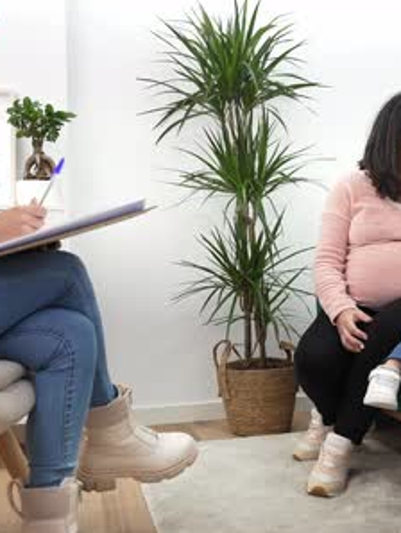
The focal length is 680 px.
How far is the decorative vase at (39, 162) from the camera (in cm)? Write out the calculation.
Opposite edges: (39, 140), (39, 180)
Real size ≈ 13.4 cm
Size in the image = 180 − 140 = 40 px
Depth = focal length × real size / size in the image = 680 × 13.4 / 40 = 227.8 cm
